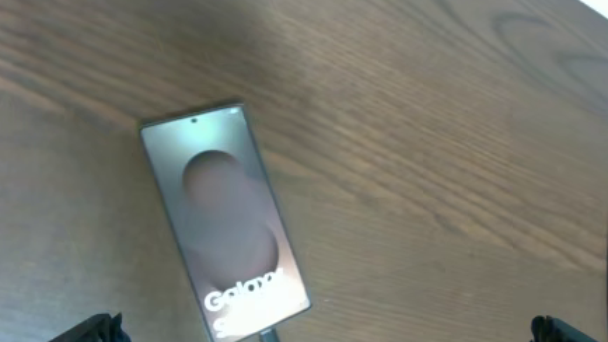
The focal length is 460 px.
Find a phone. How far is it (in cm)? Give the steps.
Location: (251, 292)
Endpoints: (191, 115), (263, 329)
Apparent size = √((263 - 191)² + (329 - 115)²) = 226 px
Physical size ≈ 16.0 cm
Distance from the camera = focal length × physical size / apparent size = 460 × 16.0 / 226 = 32.6 cm
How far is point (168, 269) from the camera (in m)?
0.307
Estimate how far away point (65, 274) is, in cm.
28.0
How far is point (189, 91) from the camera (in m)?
0.337
